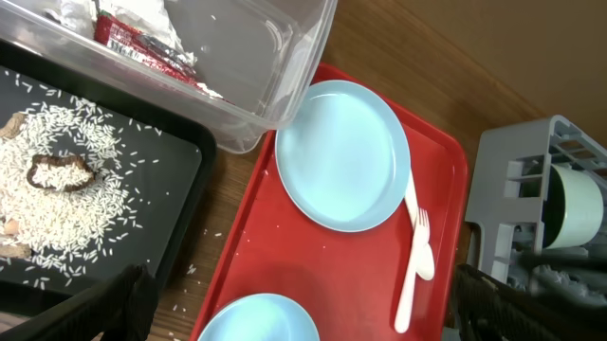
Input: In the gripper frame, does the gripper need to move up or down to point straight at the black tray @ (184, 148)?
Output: Down.
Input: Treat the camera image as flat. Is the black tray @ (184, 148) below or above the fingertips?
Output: Above.
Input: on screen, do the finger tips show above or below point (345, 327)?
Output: Above.
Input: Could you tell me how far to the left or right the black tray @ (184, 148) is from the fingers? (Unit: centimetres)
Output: Left by 12.3 cm.
